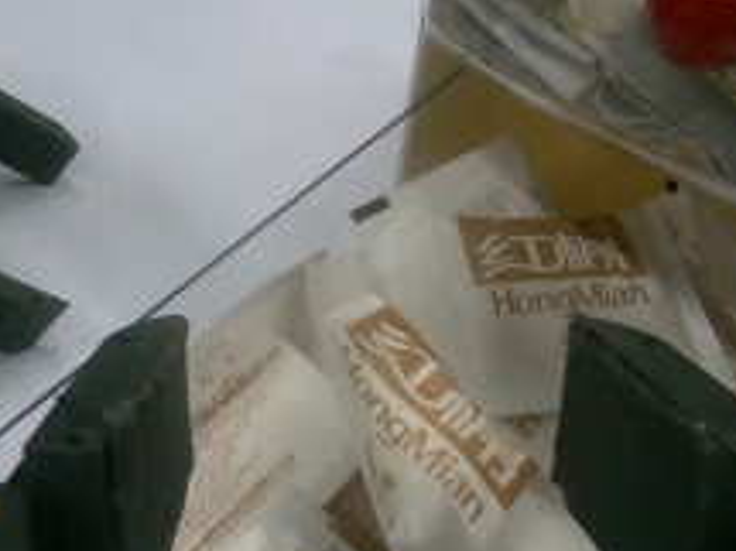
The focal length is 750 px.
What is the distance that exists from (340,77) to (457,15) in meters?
0.20

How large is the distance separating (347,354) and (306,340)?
0.153 feet

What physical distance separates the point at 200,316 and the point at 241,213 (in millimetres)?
52

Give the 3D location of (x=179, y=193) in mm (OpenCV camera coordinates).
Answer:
(-72, -31, 280)

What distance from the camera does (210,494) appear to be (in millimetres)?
148

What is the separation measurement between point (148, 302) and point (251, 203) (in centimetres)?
6.0

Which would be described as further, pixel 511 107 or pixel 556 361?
pixel 511 107

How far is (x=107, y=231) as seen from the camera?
263 mm

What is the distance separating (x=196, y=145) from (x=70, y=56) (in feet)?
0.29

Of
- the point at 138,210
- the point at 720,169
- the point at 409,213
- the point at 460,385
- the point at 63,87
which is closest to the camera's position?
the point at 720,169

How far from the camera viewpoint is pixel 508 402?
0.508ft

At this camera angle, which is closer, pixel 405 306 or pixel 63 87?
pixel 405 306

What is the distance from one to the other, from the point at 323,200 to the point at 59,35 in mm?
166

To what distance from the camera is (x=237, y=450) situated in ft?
0.51

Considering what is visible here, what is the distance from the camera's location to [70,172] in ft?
0.93

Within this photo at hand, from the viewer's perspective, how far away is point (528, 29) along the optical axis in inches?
5.48

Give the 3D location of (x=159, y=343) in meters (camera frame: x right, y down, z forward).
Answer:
(-0.025, 0.008, 0.088)

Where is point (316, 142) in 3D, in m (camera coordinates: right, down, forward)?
(-0.022, -0.055, 0.311)

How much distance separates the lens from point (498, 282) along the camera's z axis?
16.6 centimetres

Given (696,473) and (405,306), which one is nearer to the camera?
(696,473)

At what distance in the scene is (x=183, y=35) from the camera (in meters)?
0.36

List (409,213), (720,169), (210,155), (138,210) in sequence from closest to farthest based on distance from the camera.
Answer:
1. (720,169)
2. (409,213)
3. (138,210)
4. (210,155)

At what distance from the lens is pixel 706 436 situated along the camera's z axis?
0.07 metres
